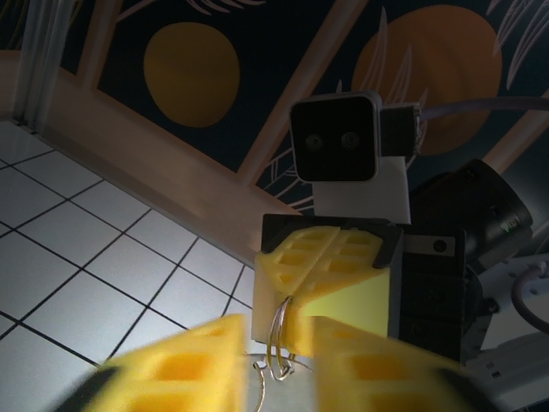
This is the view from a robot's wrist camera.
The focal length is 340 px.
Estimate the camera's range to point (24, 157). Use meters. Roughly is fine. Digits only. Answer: 0.55
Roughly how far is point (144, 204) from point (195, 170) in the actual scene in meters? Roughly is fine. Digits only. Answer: 0.12
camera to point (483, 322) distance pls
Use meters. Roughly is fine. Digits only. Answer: 0.25
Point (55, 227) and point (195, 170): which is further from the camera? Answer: point (195, 170)
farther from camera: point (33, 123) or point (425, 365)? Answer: point (33, 123)
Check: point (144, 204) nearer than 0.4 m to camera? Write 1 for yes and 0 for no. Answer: 0
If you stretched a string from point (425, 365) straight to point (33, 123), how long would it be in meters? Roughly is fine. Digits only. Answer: 0.80
